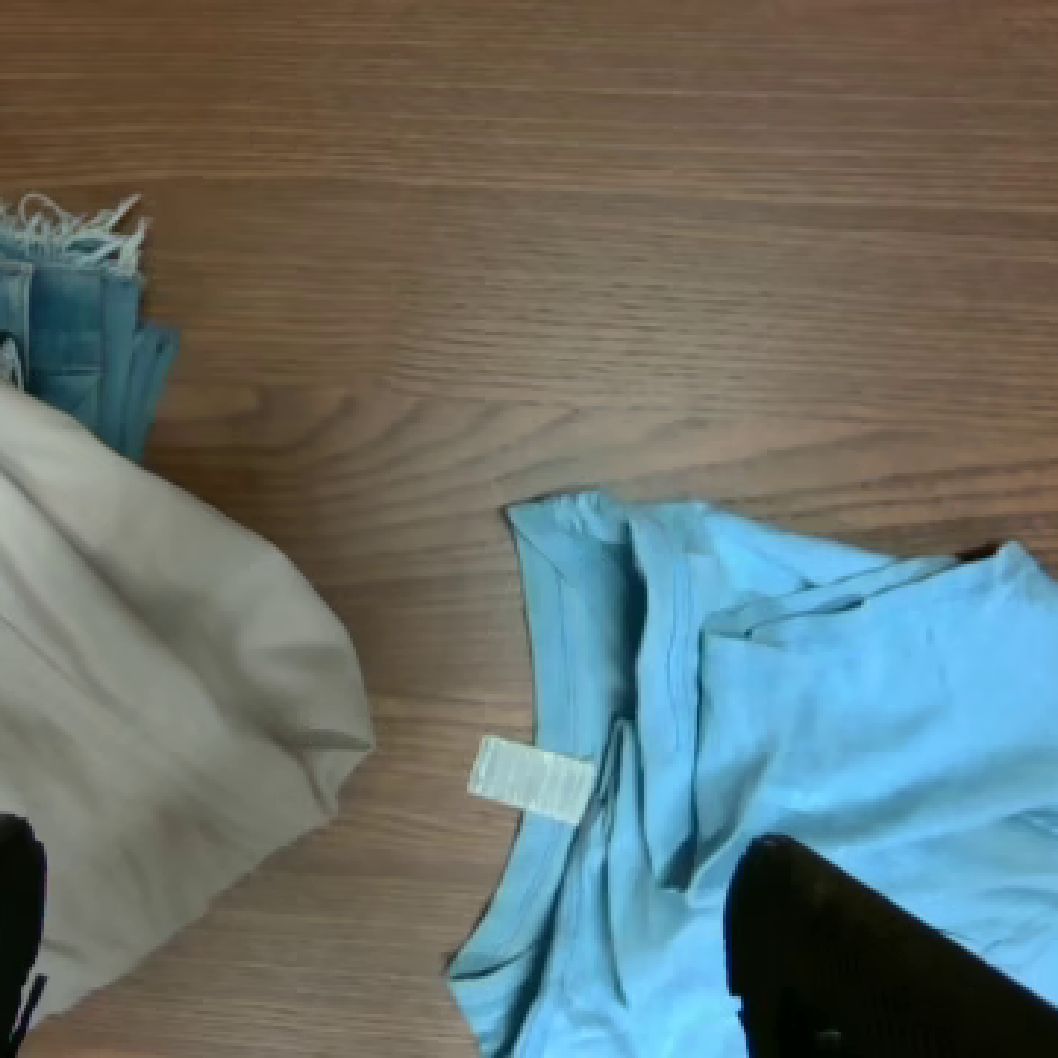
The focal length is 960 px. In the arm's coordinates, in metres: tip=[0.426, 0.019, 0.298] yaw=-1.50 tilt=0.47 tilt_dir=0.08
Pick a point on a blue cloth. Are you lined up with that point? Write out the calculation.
Blue cloth: at (1041, 750)
Spot straight below the gripper: (391, 625)
Offset right in the picture ≈ 0.270 m
Offset up in the picture ≈ -0.048 m
Picture right, in the arm's axes = (cos(yaw), sin(yaw)) = (cos(-1.50), sin(-1.50)) = (0.071, -0.997)
Picture up, in the arm's axes = (-sin(yaw), cos(yaw)) = (0.997, 0.071)
Move = offset right × picture right + offset up × picture up = 0.270 × (0.071, -0.997) + (-0.048) × (0.997, 0.071) = (-0.029, -0.273) m
Goal = tip + move = (0.426, 0.019) + (-0.029, -0.273) = (0.397, -0.254) m
Length of the move = √((-0.029)² + (-0.273)²) = 0.275 m
Lined up (within 0.02 m)? 0.275 ≥ 0.02, so no
